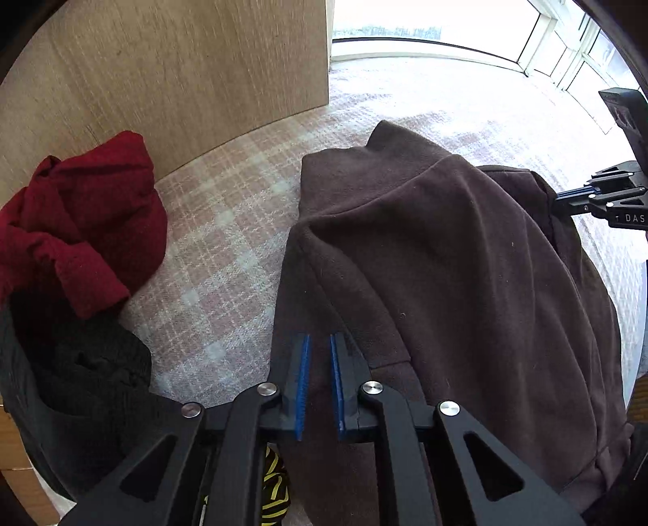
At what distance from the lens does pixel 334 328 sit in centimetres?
12.2

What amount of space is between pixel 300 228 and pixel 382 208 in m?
0.050

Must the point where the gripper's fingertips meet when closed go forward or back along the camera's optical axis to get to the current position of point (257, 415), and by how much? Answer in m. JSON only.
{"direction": "back", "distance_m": 0.070}

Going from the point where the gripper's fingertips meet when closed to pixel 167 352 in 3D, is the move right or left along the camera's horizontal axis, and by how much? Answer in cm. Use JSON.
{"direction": "left", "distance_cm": 10.1}

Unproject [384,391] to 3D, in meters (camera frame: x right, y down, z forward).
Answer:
(0.020, 0.037, 0.070)

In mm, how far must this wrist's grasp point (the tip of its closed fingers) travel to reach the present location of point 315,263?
41

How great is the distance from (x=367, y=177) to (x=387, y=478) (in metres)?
0.163

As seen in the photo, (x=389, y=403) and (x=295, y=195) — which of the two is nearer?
(x=389, y=403)

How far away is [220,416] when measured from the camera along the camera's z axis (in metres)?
0.061

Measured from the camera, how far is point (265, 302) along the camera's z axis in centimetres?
15.4

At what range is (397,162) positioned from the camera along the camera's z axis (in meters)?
0.162

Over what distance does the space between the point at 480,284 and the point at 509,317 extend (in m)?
0.030

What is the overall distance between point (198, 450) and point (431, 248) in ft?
0.484

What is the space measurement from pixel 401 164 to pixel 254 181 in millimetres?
113

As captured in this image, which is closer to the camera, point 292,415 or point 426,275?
point 292,415

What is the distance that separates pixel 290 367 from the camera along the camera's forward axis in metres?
0.087

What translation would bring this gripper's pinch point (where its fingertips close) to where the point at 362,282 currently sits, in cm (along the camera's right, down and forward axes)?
(2.4, -3.0, 0.5)

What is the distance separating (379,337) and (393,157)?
0.129 m

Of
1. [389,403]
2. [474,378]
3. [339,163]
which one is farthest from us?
[339,163]

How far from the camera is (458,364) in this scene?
0.120 meters

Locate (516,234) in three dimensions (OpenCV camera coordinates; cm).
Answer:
(14.2, -2.8, 13.7)

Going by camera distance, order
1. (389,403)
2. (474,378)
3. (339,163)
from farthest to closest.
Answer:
(339,163)
(474,378)
(389,403)

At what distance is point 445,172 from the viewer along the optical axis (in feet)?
0.462

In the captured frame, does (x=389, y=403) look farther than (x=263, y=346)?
No

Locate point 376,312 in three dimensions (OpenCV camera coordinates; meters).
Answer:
(0.029, 0.020, 0.125)

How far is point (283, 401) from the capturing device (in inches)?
2.78

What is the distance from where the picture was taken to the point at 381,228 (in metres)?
0.143
